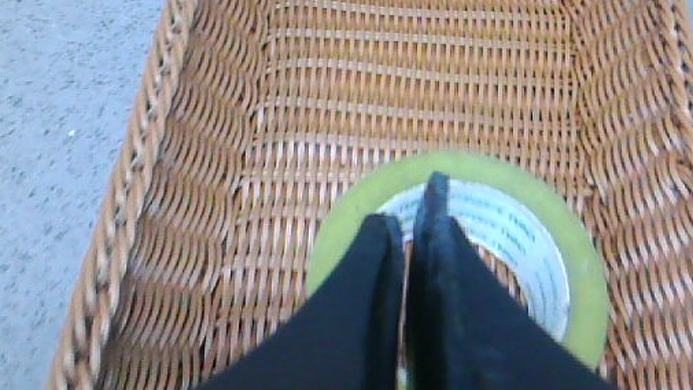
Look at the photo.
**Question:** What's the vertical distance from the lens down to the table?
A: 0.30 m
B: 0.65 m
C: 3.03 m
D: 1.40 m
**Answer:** A: 0.30 m

